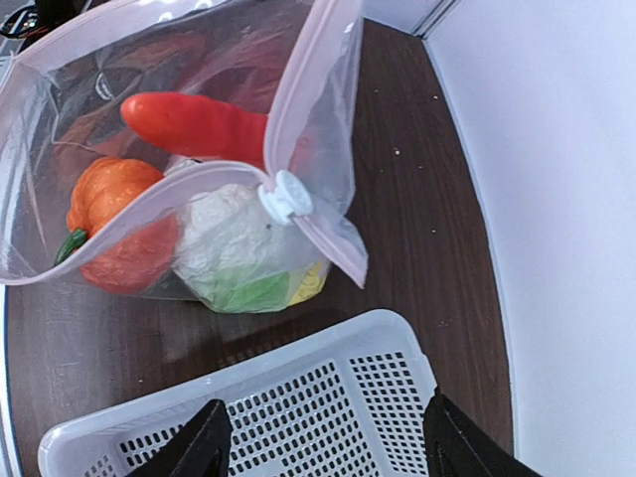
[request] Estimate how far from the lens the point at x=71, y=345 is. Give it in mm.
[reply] I'd say 262 millimeters.
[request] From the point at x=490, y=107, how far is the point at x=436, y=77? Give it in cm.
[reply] Best guess: 15.2 centimeters.
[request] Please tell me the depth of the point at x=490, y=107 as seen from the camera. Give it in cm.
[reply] Close to 57.8 centimeters.
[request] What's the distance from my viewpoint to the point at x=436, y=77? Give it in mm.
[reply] The camera is 663 millimeters from the point at x=436, y=77.
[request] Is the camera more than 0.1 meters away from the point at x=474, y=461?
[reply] Nope.
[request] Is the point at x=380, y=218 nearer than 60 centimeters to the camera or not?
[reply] Yep.
